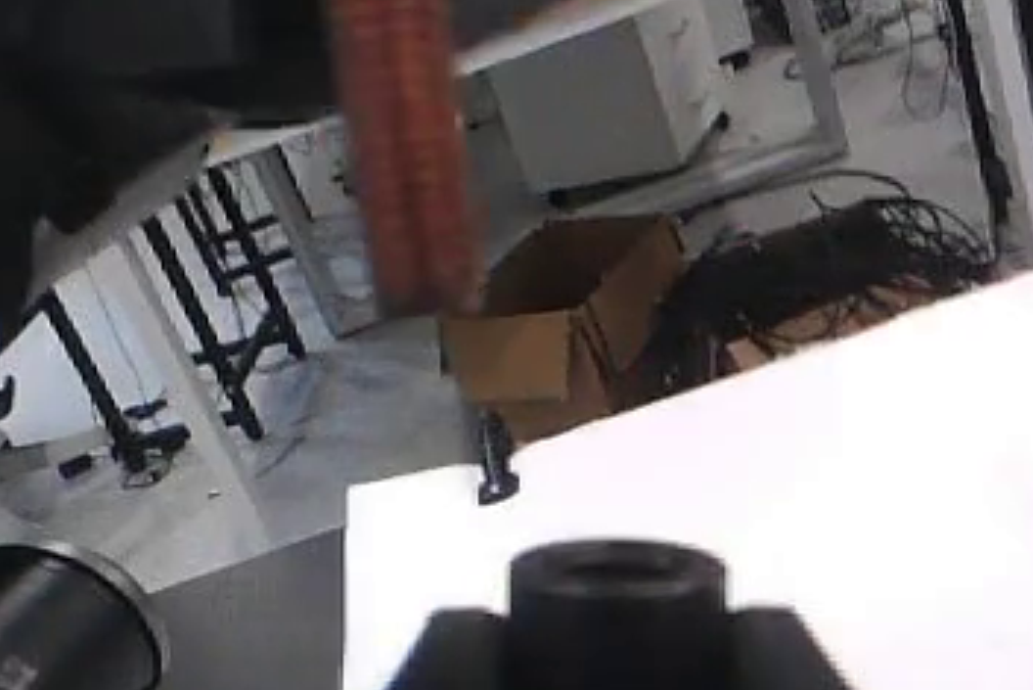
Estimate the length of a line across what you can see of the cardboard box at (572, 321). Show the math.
Actual size ≈ 36.3 cm
Edges: (447, 366), (671, 286)
Size in pixels = √((671 − 447)² + (366 − 286)²) = 238 px
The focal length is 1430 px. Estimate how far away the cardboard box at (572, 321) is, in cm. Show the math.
Distance from the camera = focal length × actual size / size in pixels = 1430 × 36.3 / 238 = 218.1 cm
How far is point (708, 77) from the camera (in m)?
3.234
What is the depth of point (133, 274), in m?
1.921
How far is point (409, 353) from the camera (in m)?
2.694
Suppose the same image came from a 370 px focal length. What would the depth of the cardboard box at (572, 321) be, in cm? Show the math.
Distance from the camera = focal length × actual size / size in pixels = 370 × 36.3 / 238 = 56.4 cm
